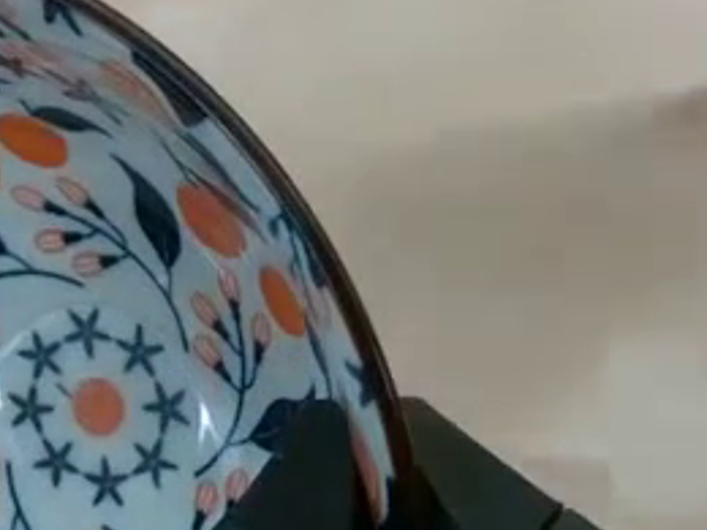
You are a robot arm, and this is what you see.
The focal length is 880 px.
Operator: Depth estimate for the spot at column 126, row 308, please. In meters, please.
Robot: 0.141 meters
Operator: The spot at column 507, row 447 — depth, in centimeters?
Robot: 21.0 centimeters
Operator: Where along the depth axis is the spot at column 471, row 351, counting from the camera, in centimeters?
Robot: 21.0 centimeters
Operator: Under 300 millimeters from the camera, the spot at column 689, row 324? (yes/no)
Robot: yes
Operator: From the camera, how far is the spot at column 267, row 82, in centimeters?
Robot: 22.5 centimeters
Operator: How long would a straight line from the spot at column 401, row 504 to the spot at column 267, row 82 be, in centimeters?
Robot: 15.5 centimeters
